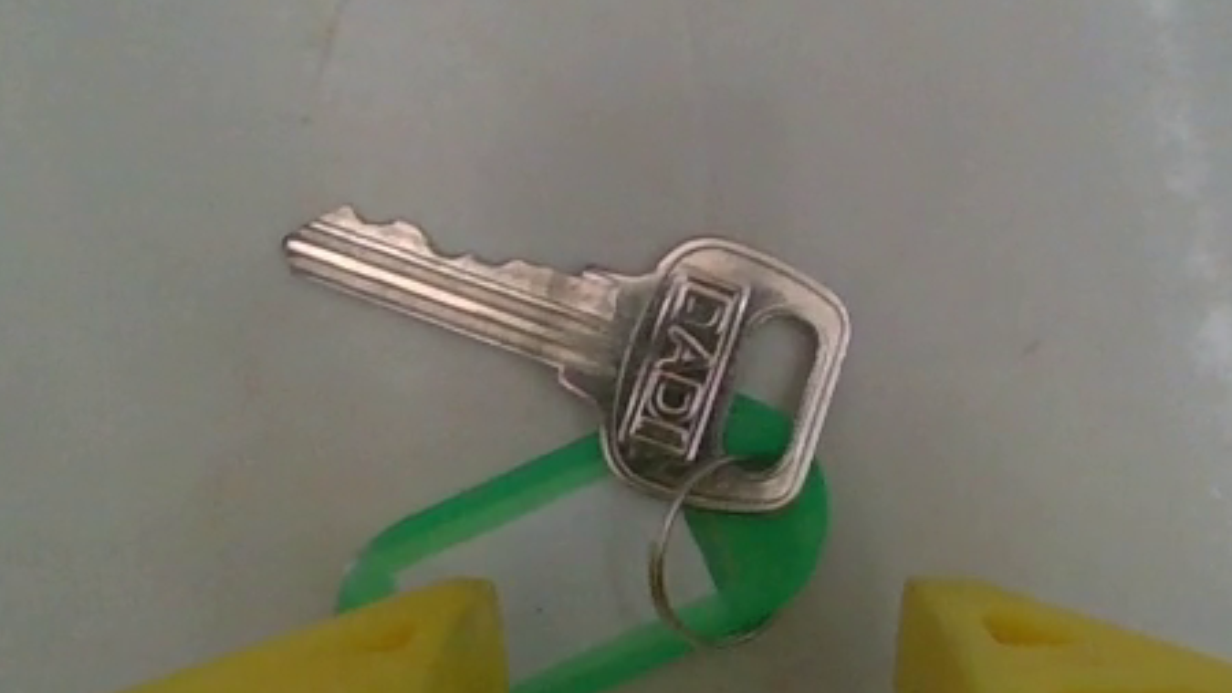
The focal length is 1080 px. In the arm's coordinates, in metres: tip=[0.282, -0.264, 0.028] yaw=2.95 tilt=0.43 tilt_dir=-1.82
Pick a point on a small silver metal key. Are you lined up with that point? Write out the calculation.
Small silver metal key: pixel (562, 319)
Where the gripper would land: (700, 593)
Gap right in the image: about -0.013 m
Gap up in the image: about 0.027 m
Image right, in the arm's axes = (cos(yaw), sin(yaw)) = (cos(2.95), sin(2.95)) = (-0.982, 0.190)
Image up, in the arm's axes = (-sin(yaw), cos(yaw)) = (-0.190, -0.982)
Move = gap right * image right + gap up * image up = -0.013 * (-0.982, 0.190) + 0.027 * (-0.190, -0.982) = (0.008, -0.029) m
Goal = tip + move = (0.282, -0.264) + (0.008, -0.029) = (0.290, -0.293) m
Length of the move = sqrt(0.008^2 + (-0.029)^2) = 0.030 m
Lined up (within 0.02 m)? 0.030 >= 0.02, so no
